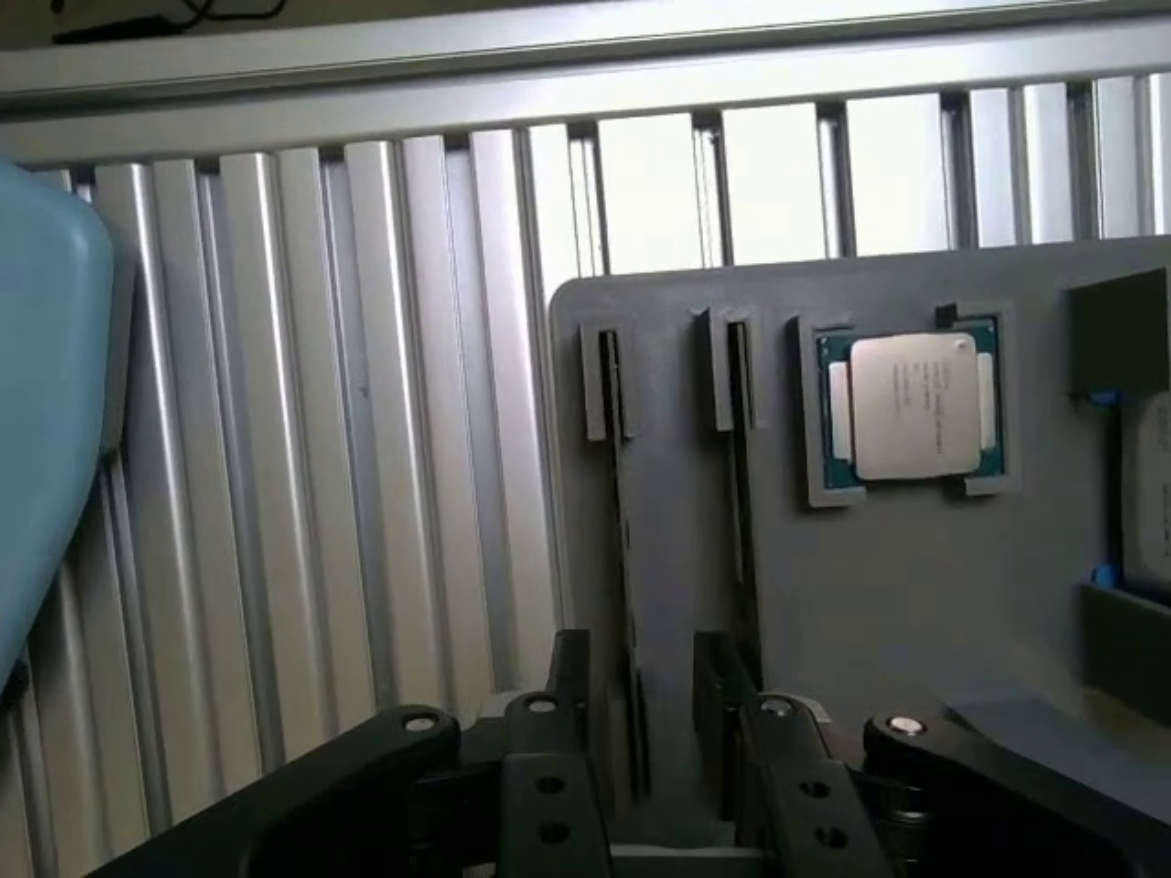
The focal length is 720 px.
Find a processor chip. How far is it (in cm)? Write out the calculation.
Position in the image: (912, 383)
Opposite edges: (915, 335), (920, 478)
Size in pixels = √((920 − 915)² + (478 − 335)²) = 143 px
True size ≈ 4.2 cm
Depth = focal length × true size ÷ size in pixels = 720 × 4.2 ÷ 143 = 21.1 cm
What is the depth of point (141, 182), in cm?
23.6
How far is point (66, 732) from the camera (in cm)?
24.3
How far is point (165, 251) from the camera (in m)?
0.237
